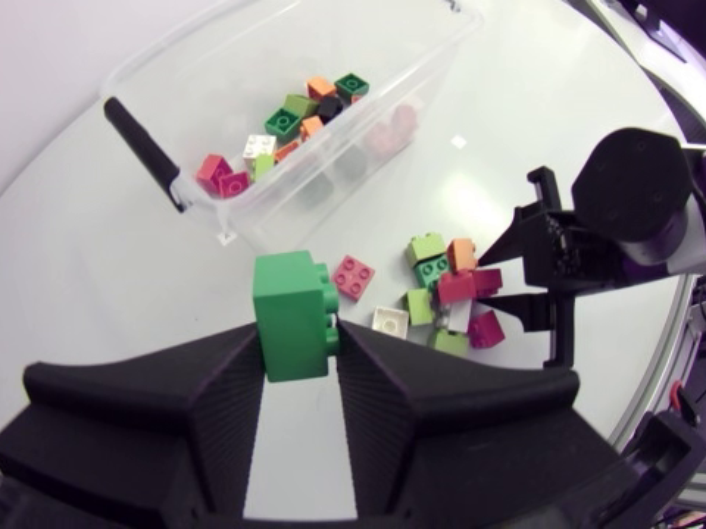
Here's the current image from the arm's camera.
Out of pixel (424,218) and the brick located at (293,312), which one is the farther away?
pixel (424,218)
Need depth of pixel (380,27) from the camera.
approximately 29.1 cm
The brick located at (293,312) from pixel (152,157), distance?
approximately 12.9 cm
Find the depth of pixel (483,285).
approximately 29.7 cm
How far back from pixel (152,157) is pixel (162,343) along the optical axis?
approximately 14.4 cm
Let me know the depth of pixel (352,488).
approximately 27.0 cm
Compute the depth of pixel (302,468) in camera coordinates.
approximately 27.3 cm
